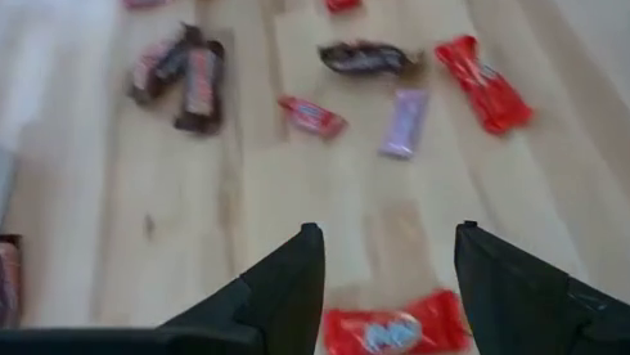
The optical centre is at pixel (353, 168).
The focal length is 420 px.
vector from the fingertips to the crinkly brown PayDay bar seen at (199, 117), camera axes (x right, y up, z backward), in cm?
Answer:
(-14.3, 6.3, -24.9)
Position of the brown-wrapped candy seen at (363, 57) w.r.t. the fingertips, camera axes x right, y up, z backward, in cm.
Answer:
(-0.2, 11.2, -23.7)
